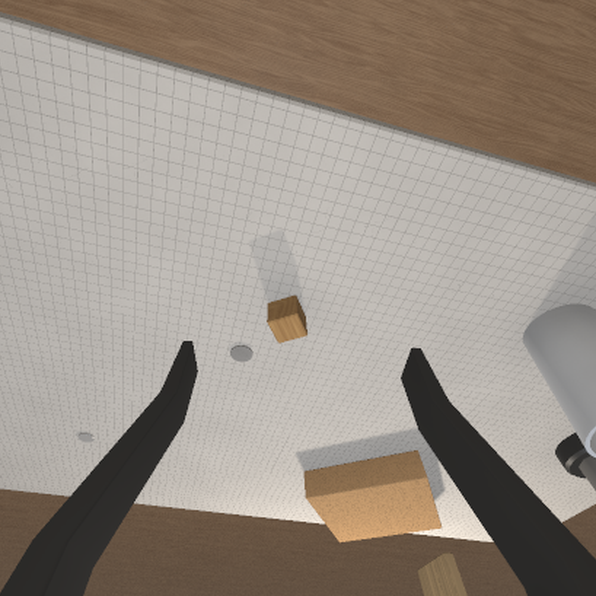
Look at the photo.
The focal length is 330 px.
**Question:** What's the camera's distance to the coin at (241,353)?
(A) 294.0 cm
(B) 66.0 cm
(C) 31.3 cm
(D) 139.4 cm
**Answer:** C

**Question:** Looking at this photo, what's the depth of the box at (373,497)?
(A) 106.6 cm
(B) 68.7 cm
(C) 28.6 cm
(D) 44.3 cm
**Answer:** D

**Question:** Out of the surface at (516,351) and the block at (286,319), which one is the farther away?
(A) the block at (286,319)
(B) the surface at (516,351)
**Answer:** B

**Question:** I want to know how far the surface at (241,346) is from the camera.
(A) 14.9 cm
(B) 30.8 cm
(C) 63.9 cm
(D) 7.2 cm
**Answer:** B

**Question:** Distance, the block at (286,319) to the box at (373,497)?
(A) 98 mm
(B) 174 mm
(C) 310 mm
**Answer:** C

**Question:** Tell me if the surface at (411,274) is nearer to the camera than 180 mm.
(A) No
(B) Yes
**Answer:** A

